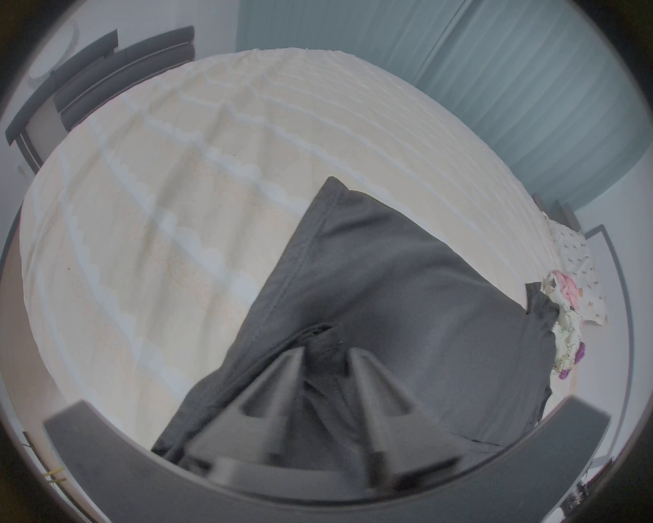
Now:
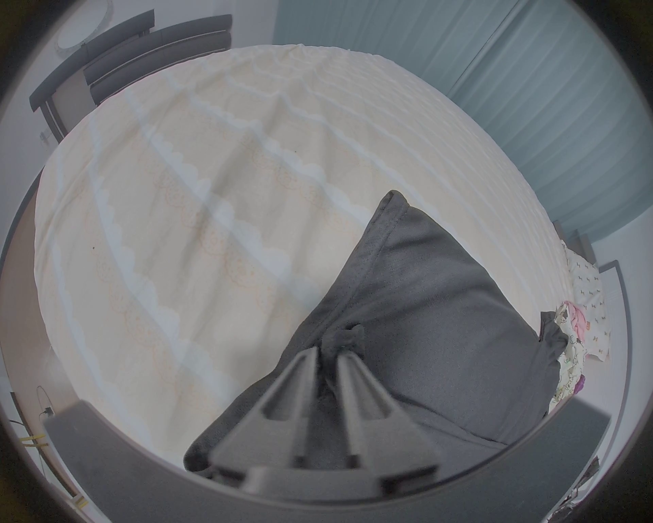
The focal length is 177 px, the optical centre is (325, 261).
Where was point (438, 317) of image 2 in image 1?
[389, 298]
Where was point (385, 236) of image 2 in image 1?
[321, 222]
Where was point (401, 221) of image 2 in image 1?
[339, 206]
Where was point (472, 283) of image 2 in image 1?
[430, 260]
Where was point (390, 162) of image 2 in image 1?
[334, 151]
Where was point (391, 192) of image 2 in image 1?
[328, 179]
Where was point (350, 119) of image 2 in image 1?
[294, 116]
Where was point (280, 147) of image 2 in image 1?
[221, 153]
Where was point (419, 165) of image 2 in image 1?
[368, 150]
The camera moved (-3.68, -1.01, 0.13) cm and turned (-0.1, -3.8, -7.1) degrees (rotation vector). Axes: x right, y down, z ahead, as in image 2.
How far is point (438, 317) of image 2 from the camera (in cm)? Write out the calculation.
Same point in image 1: (389, 298)
Lens distortion: too large to triangulate
Estimated depth ≈ 12.2 cm
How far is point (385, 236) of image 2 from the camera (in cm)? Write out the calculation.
Same point in image 1: (321, 222)
Lens distortion: small
Without the rotation = (321, 222) rotated by (0.1, 3.8, 7.1) degrees = (338, 222)
Disparity in x = 338 - 385 = -47 px
Pixels from centre = 338 - 325 = 13 px
Depth = (focal length × move right - pixels from centre × move ahead) / disparity = (177 × (-3.68) - 13 × 0.13) / (-47) = (-651.36 - 1.69) / (-47) = -653.05 / (-47) = 13.9 cm
